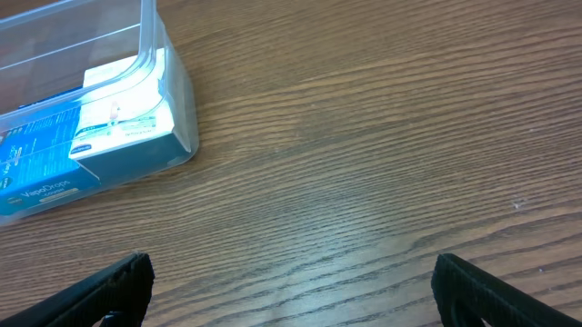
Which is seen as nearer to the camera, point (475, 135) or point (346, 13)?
point (475, 135)

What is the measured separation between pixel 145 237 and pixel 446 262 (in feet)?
0.679

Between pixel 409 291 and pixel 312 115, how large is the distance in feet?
0.497

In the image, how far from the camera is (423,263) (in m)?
0.177

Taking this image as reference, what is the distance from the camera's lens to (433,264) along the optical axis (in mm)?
175

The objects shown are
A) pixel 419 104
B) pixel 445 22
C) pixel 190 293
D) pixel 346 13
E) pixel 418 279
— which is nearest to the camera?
pixel 418 279

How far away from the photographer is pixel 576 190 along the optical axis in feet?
0.599

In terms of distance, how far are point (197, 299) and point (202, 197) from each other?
2.92 inches

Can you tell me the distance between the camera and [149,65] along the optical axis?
193mm

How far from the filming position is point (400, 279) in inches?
6.87

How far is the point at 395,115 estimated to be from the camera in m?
0.239

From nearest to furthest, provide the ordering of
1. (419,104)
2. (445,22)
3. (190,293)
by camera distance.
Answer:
(190,293)
(419,104)
(445,22)

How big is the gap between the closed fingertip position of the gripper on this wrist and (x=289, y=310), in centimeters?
9.8

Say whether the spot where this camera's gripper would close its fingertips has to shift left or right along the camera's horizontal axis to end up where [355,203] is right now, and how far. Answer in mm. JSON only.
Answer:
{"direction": "right", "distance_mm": 47}

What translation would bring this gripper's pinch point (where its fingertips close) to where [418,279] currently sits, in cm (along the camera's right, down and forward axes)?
(7.7, 3.4, 7.8)

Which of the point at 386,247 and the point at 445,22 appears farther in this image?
the point at 445,22

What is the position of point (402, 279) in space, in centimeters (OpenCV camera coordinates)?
(6.8, 7.0, 17.4)

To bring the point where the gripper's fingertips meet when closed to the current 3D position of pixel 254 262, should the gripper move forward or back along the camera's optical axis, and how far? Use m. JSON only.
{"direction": "forward", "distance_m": 0.101}

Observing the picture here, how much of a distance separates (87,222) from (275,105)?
0.605ft

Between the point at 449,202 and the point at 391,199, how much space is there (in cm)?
3.7

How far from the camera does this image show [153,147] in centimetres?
22.4

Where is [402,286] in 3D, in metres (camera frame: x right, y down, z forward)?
(0.067, 0.073, 0.172)

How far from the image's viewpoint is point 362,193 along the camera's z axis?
208 mm

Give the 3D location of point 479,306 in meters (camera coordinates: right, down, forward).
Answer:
(0.047, 0.035, 0.071)

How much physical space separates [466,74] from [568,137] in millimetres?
85

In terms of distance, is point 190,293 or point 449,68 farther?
point 449,68

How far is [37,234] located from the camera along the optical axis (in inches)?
9.49
